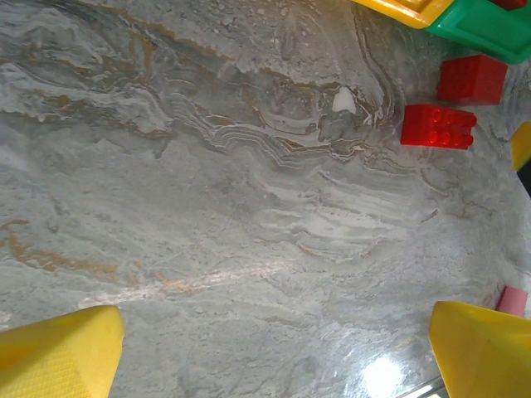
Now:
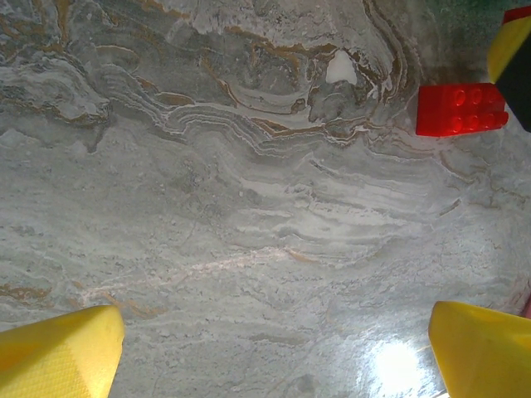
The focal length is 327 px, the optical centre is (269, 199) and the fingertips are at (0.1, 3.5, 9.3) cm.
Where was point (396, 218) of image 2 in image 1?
[385, 223]
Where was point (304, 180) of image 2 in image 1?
[313, 187]
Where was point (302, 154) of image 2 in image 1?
[312, 167]
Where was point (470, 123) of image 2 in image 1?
[444, 139]
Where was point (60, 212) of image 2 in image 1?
[131, 204]
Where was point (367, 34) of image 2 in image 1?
[363, 75]
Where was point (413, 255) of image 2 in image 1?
[399, 256]
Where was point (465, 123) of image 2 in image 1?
[439, 137]
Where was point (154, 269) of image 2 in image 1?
[195, 254]
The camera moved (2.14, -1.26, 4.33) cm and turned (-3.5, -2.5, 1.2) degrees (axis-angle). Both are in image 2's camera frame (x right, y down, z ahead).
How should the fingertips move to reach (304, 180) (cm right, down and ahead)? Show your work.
Match in image 1: (313, 187)
Lens distortion: small
Without the rotation = (313, 187) rotated by (3.5, 2.5, -1.2) degrees = (327, 166)
Disparity in x = 327 - 304 = 23 px
Pixels from centre = 327 - 269 = 58 px
Depth = (focal length * move right - pixels from centre * move ahead) / disparity = (327 * 2.14 - 58 * 4.33) / 23 = (699.78 - 251.14) / 23 = 448.64 / 23 = 19.5 cm
Right of the camera = (x - centre x) * depth / focal length = (304 - 269) * 19.5 / 327 = 2.1 cm
Down from the camera = (y - centre y) * depth / focal length = (180 - 199) * 19.5 / 327 = -1.1 cm
Offset = (right, down, depth) - fingertips = (2.1, -1.1, 19.5) - (0.1, 3.5, 9.3) = (2.0, -4.6, 10.2) cm
Would closing now pinch that exact spot? no
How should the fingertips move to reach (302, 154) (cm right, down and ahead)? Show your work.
Match in image 1: (312, 167)
Lens distortion: small
Without the rotation = (312, 167) rotated by (3.5, 2.5, -1.2) degrees = (326, 145)
Disparity in x = 326 - 302 = 24 px
Pixels from centre = 326 - 269 = 57 px
Depth = (focal length * move right - pixels from centre * move ahead) / disparity = (327 * 2.14 - 57 * 4.33) / 24 = (699.78 - 246.81) / 24 = 452.97 / 24 = 18.9 cm
Right of the camera = (x - centre x) * depth / focal length = (302 - 269) * 18.9 / 327 = 1.9 cm
Down from the camera = (y - centre y) * depth / focal length = (154 - 199) * 18.9 / 327 = -2.6 cm
Offset = (right, down, depth) - fingertips = (1.9, -2.6, 18.9) - (0.1, 3.5, 9.3) = (1.8, -6.1, 9.6) cm
Would closing now pinch that exact spot? no
